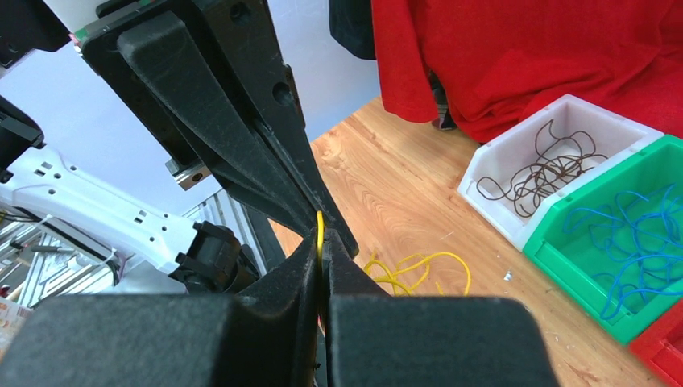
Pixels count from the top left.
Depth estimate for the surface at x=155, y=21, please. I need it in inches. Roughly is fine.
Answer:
Estimated at 4 in.
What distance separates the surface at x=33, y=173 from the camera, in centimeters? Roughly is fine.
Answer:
Maybe 36 cm.
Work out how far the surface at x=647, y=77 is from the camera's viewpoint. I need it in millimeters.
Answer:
Estimated at 464 mm.
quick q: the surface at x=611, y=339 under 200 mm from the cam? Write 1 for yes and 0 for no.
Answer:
0
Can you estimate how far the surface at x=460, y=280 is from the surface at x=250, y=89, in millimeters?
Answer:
They're about 376 mm apart.
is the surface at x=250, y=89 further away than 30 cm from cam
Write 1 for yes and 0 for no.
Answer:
0
